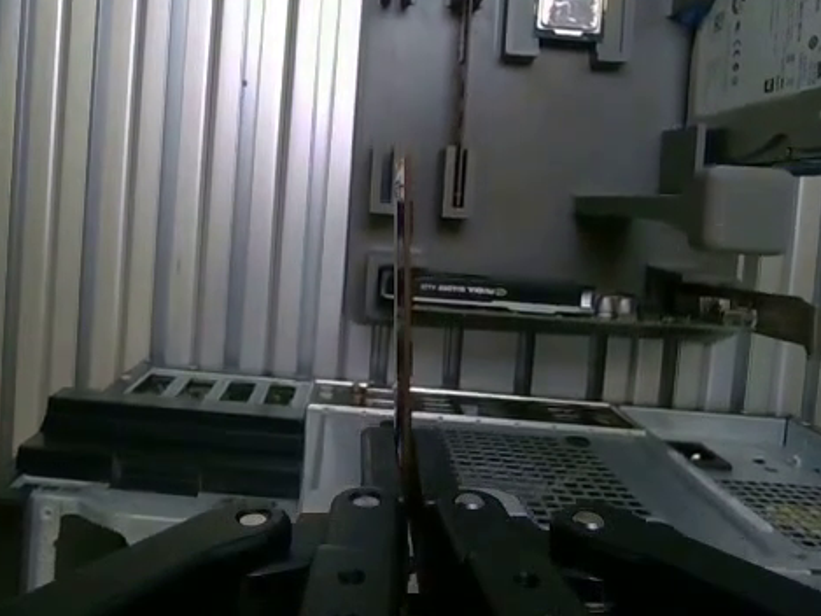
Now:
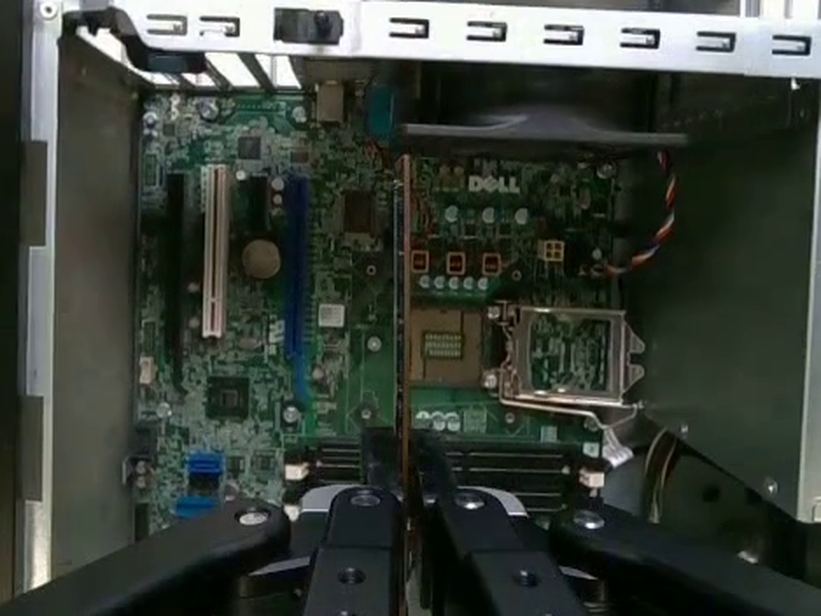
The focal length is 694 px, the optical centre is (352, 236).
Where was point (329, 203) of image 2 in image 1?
hidden
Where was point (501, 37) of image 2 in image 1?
hidden
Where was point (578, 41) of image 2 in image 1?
hidden
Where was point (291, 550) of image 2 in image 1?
on the gripper
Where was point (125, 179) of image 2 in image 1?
hidden
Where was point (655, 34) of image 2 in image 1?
hidden
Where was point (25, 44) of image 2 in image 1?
[20, 549]
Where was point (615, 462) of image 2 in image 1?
out of view
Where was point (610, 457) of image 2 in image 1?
out of view
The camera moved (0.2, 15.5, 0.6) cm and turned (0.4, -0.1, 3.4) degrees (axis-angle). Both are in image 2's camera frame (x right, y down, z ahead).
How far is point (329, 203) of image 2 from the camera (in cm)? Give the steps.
Match in image 1: hidden, so can't triangulate
Depth by eye ~ 35.6 cm
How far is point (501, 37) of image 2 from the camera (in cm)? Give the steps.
Match in image 1: hidden, so can't triangulate
Depth by eye ~ 19.7 cm
